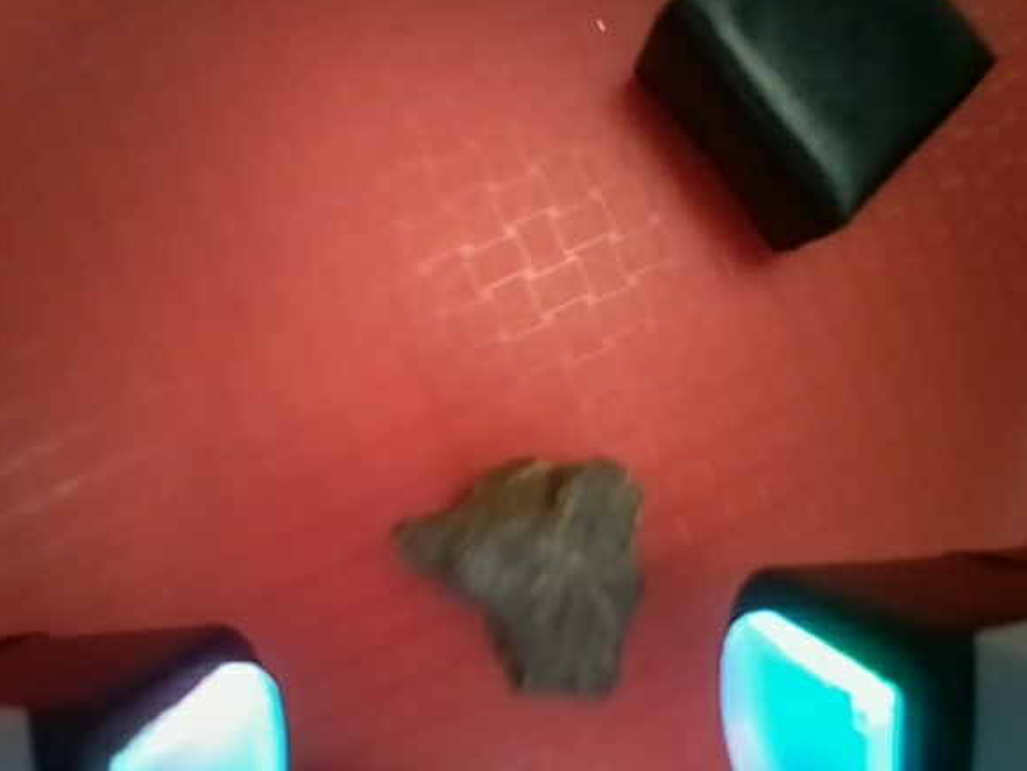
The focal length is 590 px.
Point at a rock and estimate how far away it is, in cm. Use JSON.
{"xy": [542, 569], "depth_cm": 7.5}
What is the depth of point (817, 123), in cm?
8.3
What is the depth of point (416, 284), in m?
0.103
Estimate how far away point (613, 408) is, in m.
0.106
